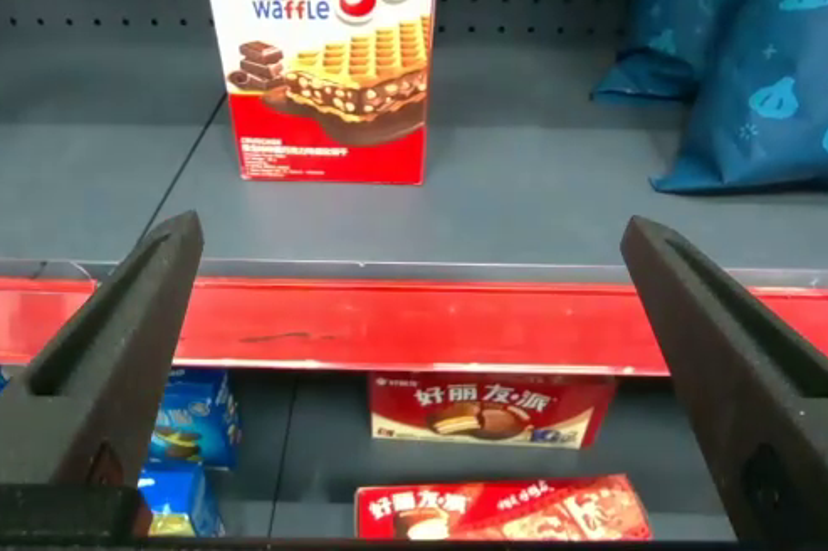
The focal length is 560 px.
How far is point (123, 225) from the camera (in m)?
0.263
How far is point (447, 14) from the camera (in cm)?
44.5
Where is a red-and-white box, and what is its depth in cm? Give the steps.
Location: (321, 7)
Edge pixels: (224, 64), (429, 64)
Apparent size = 429 − 224 = 205 px
Real size ≈ 9.1 cm
Depth = focal length × real size / apparent size = 560 × 9.1 / 205 = 24.9 cm
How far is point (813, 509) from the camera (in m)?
0.069
